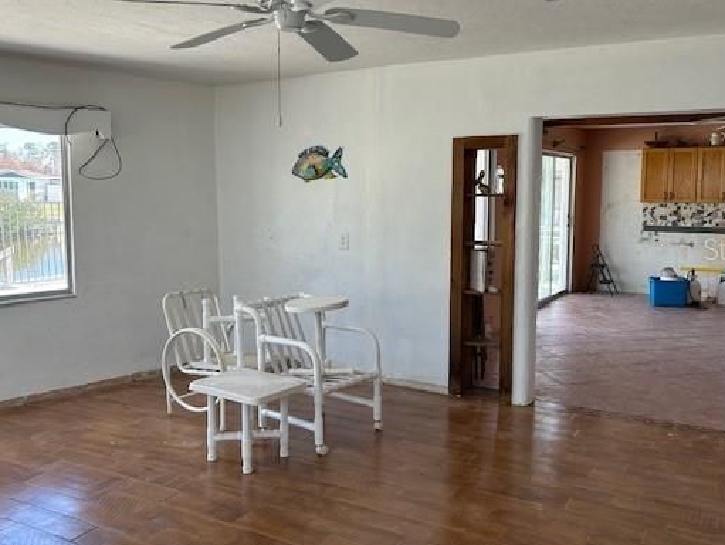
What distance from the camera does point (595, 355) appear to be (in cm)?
591

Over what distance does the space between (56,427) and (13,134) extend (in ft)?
6.62

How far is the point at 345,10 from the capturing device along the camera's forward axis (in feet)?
7.82

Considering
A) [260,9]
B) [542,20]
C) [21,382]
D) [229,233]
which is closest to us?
[260,9]

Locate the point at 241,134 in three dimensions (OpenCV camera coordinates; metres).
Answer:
(-1.04, -1.20, 5.66)

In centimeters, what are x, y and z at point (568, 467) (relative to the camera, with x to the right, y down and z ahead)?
(111, 105, 352)

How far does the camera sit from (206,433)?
406cm

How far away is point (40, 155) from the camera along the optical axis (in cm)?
473

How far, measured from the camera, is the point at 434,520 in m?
2.98

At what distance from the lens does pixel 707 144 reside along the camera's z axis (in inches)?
345

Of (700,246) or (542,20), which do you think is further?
(700,246)

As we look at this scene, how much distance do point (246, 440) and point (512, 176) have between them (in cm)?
240

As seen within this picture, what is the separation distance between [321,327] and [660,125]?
22.3 ft

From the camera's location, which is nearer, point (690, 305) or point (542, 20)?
point (542, 20)

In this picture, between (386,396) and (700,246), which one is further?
(700,246)

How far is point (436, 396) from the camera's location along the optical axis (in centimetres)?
478

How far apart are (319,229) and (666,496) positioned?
318cm

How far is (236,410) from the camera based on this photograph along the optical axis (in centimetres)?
454

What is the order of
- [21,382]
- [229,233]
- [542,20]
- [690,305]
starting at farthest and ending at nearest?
[690,305] → [229,233] → [21,382] → [542,20]

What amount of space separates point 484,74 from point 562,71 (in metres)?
0.54

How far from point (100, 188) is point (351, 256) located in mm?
1985

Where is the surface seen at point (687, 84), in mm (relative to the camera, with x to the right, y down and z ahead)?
(1926, -1114, 3773)

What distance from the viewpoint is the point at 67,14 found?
3356 mm
